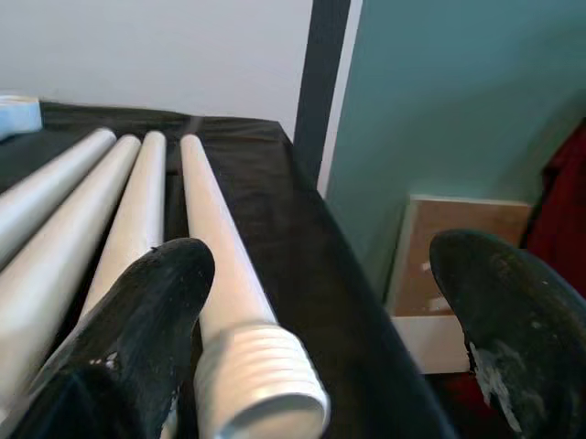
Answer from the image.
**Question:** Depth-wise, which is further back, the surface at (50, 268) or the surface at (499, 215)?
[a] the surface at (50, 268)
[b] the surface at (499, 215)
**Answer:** [b]

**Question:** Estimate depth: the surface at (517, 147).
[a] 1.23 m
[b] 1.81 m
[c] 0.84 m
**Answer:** [c]

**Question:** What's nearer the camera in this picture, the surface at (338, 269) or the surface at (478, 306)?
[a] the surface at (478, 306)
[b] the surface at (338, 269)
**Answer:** [a]

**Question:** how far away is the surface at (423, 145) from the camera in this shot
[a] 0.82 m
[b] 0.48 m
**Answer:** [a]

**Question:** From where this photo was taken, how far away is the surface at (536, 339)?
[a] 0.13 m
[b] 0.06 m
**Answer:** [b]

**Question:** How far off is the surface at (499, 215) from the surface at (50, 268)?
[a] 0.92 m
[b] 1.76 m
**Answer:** [a]

